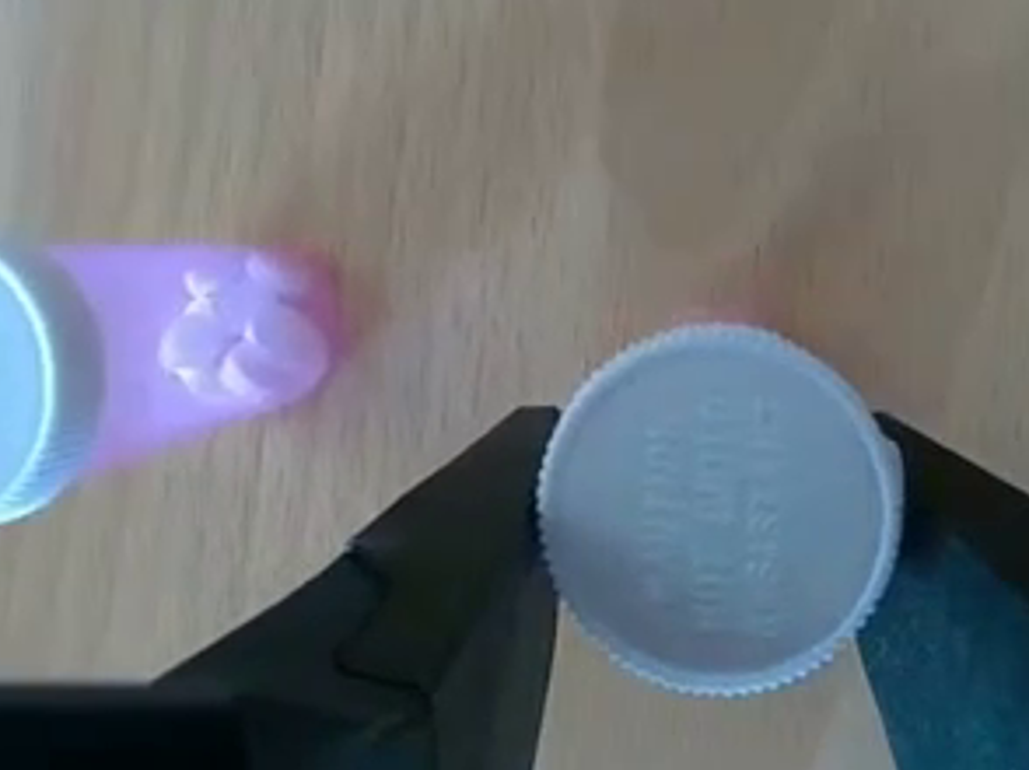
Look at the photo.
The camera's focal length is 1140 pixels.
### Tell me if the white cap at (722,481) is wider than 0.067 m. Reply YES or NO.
NO.

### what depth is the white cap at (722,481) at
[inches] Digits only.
3.4

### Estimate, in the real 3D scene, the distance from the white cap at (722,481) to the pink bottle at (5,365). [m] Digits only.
0.059

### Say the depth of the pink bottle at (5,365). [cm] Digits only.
9.2

